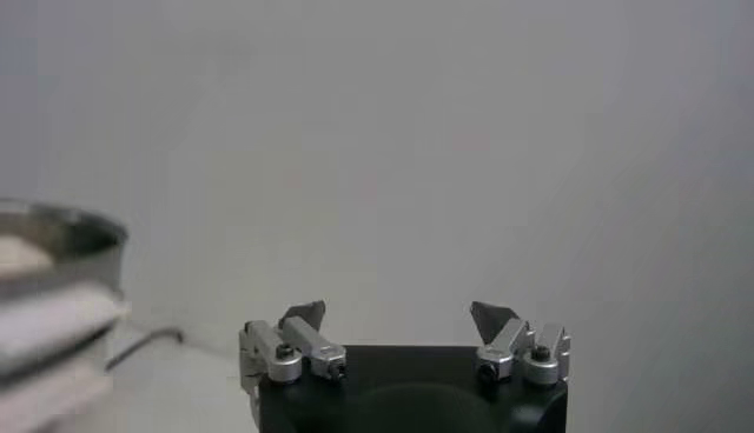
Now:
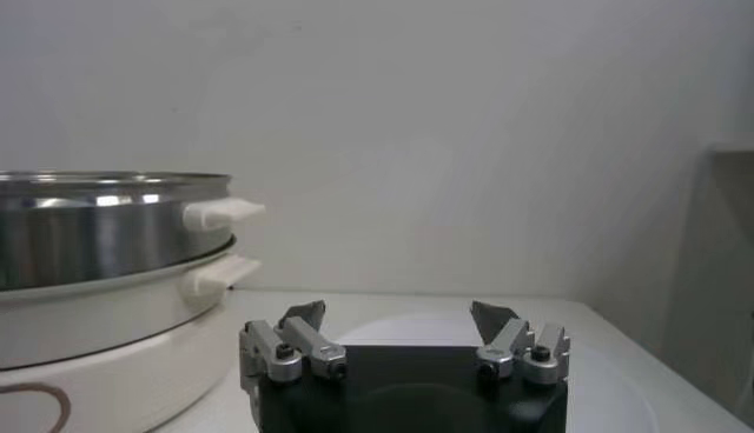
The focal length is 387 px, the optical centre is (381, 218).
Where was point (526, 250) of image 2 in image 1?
hidden
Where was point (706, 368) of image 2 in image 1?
out of view
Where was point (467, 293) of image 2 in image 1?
hidden
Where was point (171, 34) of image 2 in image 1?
[163, 45]
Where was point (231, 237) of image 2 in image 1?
[100, 330]
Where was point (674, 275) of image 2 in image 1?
out of view
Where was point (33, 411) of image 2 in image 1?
out of view
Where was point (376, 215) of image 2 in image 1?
[358, 294]
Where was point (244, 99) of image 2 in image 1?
[228, 128]
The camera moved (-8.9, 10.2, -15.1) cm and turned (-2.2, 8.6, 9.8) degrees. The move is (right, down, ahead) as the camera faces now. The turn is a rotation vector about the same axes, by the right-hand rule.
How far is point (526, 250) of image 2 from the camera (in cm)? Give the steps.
Match in image 1: hidden, so can't triangulate
Depth ≈ 69.0 cm
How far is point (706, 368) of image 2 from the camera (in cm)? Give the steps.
Match in image 1: out of view, so can't triangulate
Depth ≈ 70.6 cm
